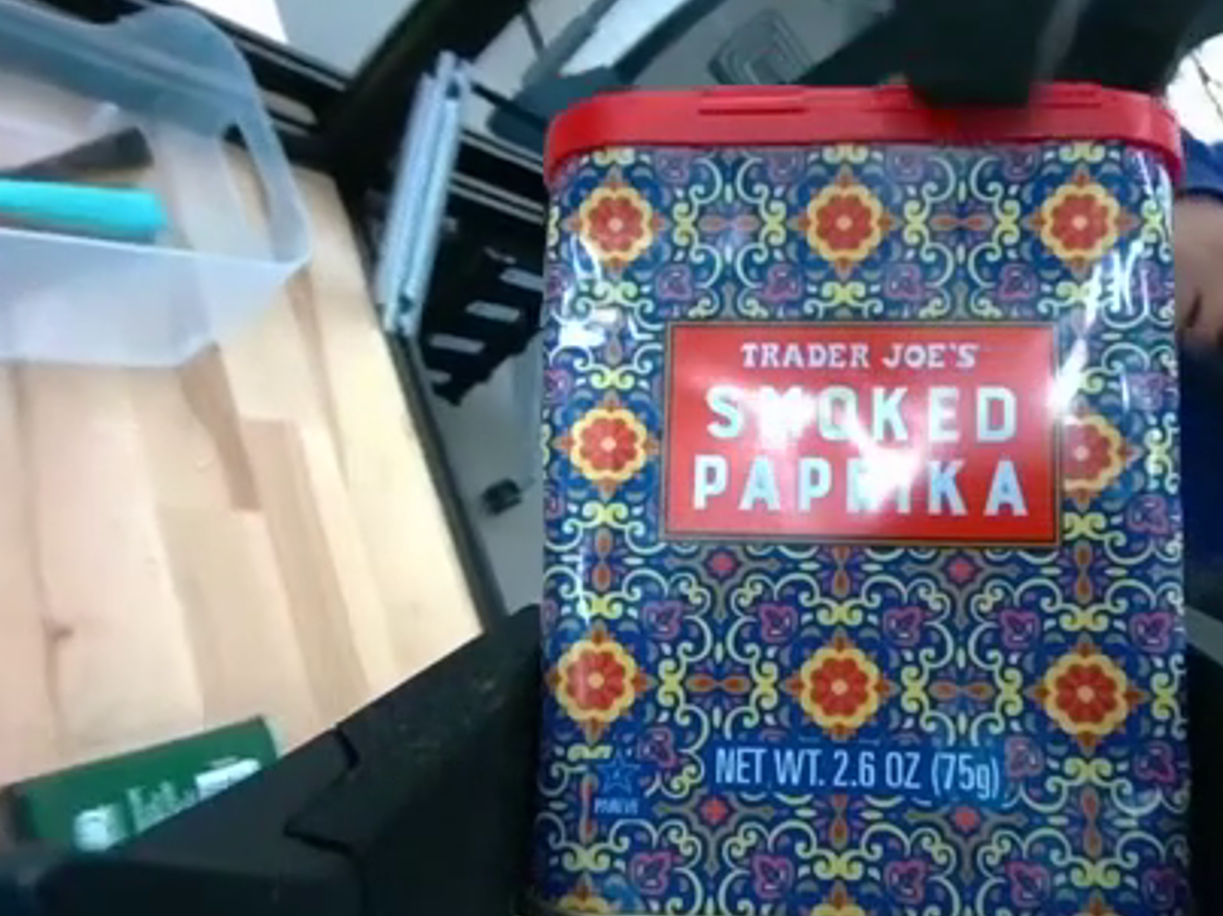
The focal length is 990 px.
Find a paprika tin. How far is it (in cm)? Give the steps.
Pixel: (869, 762)
Opposite edges: (547, 520), (1178, 520)
Size in pixels = 1178 - 547 = 631 px
True size: about 5.7 cm
Depth = focal length * true size / size in pixels = 990 * 5.7 / 631 = 8.9 cm
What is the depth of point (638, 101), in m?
0.09
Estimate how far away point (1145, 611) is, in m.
0.09
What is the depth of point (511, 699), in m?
0.08
